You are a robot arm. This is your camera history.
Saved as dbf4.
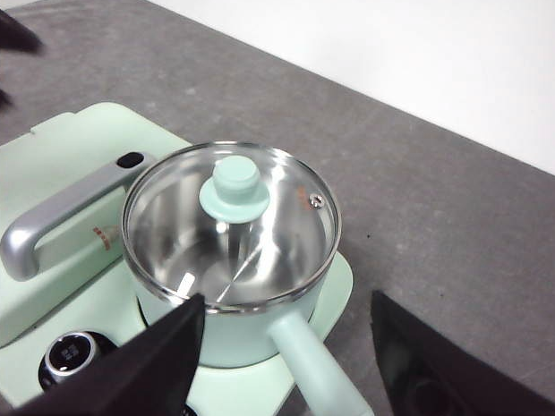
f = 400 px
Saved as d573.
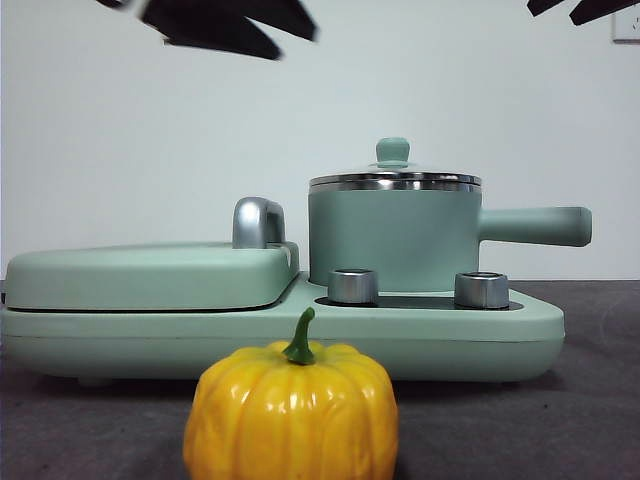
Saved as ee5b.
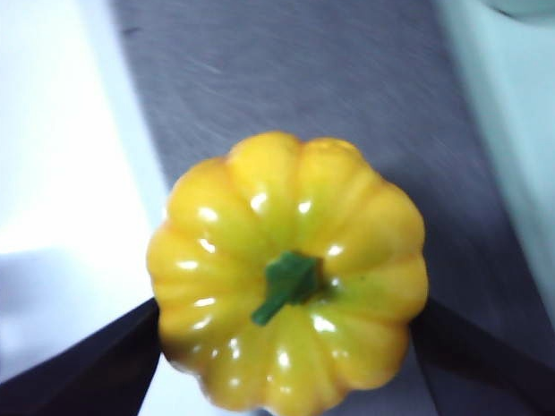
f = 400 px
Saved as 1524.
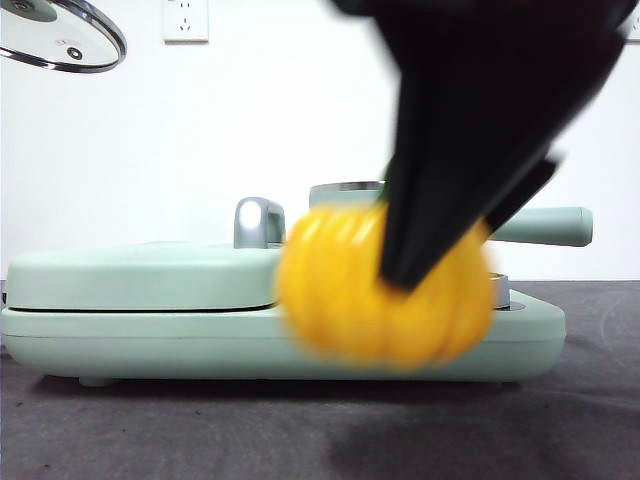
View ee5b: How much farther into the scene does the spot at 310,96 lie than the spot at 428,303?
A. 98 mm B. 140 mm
A. 98 mm
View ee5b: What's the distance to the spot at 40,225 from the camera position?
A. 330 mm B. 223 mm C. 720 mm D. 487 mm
B. 223 mm
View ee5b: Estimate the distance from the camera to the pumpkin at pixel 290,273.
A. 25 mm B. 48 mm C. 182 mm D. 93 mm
D. 93 mm
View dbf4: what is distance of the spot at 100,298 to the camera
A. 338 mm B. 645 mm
A. 338 mm
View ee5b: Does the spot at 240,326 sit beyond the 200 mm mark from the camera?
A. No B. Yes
A. No
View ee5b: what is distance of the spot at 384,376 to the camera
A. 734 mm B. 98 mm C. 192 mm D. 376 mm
B. 98 mm
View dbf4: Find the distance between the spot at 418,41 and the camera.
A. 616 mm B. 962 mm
A. 616 mm
